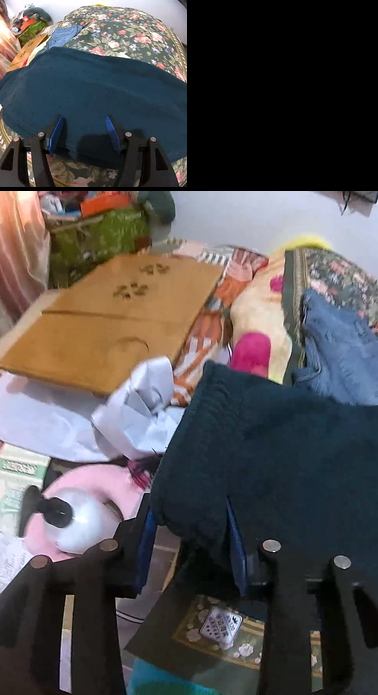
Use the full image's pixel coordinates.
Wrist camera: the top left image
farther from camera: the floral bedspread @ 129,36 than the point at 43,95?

Yes

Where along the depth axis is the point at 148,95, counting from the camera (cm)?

12.7 cm

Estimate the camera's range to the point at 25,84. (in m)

0.158 m

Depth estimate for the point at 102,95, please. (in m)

0.135 m

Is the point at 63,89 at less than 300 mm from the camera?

Yes

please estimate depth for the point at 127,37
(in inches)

8.9 in

